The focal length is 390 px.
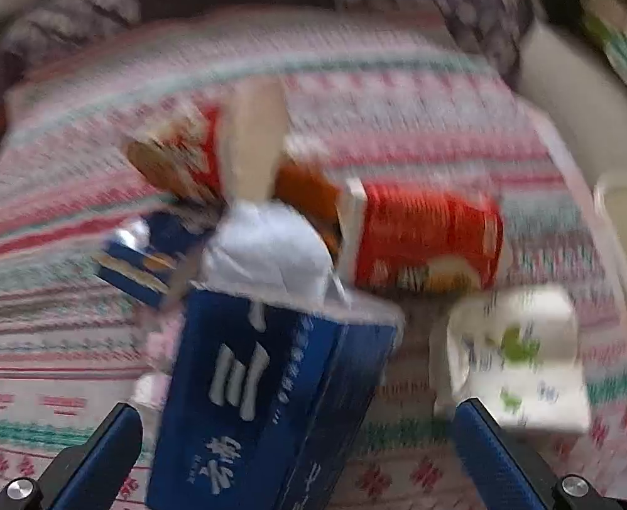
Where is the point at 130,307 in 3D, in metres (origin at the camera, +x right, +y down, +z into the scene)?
(-0.122, 0.033, 0.237)

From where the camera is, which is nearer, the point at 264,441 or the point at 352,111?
the point at 264,441

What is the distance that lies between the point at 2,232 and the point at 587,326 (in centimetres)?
48.9

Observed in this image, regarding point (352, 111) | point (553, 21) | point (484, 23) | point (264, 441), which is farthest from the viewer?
point (553, 21)

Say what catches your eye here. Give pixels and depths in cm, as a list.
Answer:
- blue carton (268, 424): 12.3 cm
- red carton (425, 244): 19.1 cm
- smaller blue pack (149, 260): 20.6 cm

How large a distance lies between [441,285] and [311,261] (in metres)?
0.074

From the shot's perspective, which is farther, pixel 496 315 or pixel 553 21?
pixel 553 21

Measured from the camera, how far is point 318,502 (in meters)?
0.143

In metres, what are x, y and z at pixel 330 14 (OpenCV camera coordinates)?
(0.023, -0.303, 0.419)

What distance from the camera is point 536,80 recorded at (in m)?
0.767

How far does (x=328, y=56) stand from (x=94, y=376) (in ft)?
1.138

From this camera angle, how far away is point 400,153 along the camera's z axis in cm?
28.4

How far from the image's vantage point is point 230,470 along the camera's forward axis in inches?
4.85

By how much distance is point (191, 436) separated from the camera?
0.129 m

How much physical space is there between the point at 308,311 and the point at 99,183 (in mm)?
260

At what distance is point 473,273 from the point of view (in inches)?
7.74

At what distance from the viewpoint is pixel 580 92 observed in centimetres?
75.0

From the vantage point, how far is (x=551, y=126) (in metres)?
0.302
